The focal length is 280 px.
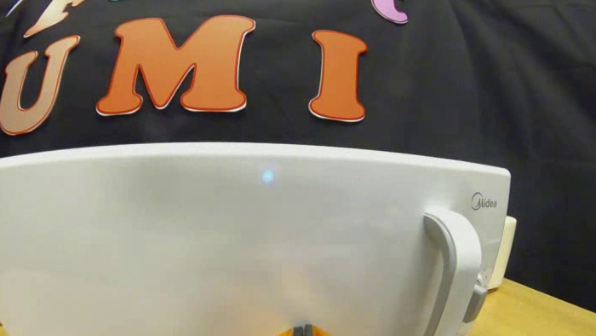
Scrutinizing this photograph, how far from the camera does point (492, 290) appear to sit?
0.38 metres

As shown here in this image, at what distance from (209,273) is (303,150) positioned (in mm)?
80

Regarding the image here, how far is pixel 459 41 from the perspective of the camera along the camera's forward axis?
84.4 cm

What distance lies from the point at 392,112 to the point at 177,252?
77.0 centimetres

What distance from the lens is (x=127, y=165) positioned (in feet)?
0.36

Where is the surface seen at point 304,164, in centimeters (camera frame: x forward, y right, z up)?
(12.5, 0.3, 0.2)

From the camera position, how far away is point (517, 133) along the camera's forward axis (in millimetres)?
707

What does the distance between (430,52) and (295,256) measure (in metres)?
1.00

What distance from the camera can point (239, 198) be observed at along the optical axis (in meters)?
0.12

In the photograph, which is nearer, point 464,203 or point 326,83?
point 464,203

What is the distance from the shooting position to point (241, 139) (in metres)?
0.63

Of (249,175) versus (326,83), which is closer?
(249,175)

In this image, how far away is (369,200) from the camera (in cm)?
13.2

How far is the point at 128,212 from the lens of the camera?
0.11 meters

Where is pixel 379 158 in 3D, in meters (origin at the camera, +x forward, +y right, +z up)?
(0.135, 0.041, 0.007)

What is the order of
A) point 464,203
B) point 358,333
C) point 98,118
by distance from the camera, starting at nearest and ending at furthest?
1. point 358,333
2. point 464,203
3. point 98,118

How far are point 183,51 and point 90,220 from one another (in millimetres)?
620

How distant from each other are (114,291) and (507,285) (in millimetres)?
644

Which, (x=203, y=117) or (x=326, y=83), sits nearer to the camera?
(x=203, y=117)

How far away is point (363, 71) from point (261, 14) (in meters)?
0.34

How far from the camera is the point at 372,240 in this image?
0.13 m

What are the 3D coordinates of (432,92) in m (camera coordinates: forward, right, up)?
(0.799, 0.440, 0.302)

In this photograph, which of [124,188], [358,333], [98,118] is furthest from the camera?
[98,118]
